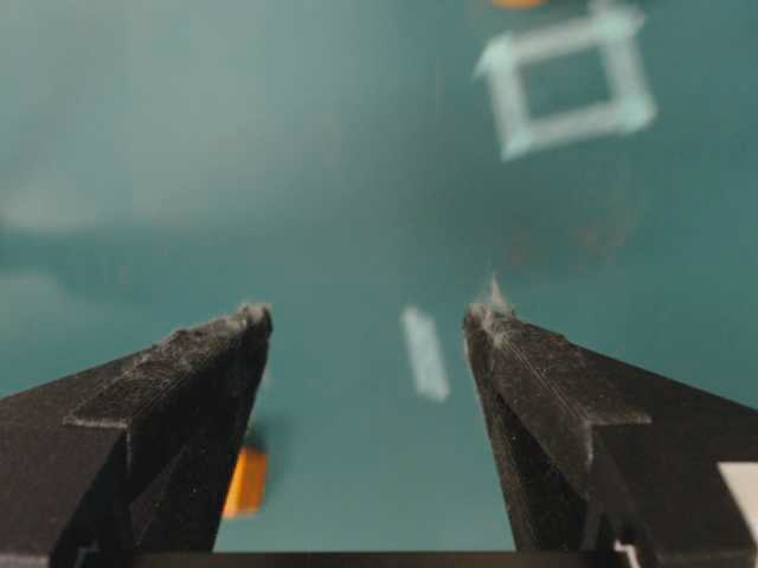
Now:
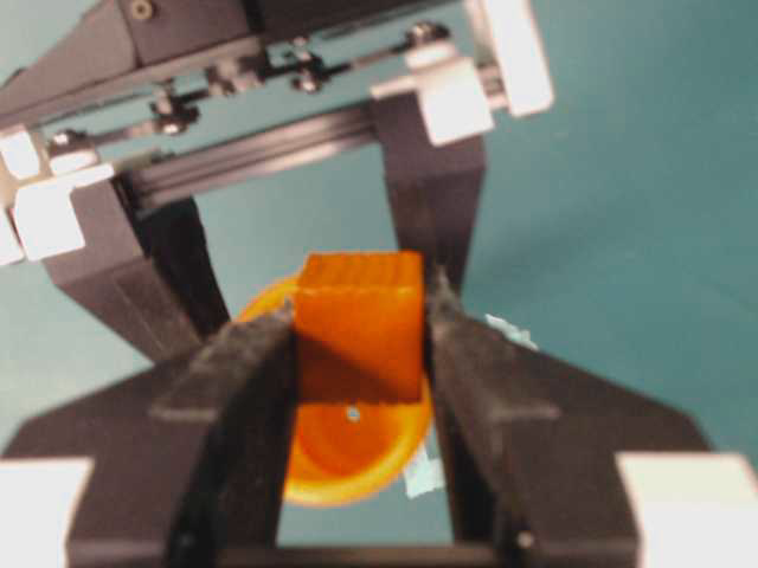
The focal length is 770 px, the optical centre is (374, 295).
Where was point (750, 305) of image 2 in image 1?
out of view
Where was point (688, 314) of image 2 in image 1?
out of view
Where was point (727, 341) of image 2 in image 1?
out of view
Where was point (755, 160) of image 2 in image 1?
out of view
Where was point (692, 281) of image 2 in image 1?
out of view
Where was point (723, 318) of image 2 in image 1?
out of view
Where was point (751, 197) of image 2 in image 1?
out of view
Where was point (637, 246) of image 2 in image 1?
out of view
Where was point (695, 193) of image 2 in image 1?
out of view
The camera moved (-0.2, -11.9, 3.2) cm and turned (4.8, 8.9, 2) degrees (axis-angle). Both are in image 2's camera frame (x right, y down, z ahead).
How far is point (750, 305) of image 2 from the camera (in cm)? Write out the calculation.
Same point in image 1: out of view, so can't triangulate
Estimated depth ≈ 31.2 cm
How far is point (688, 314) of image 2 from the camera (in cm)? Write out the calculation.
Same point in image 1: out of view, so can't triangulate
Estimated depth ≈ 31.5 cm
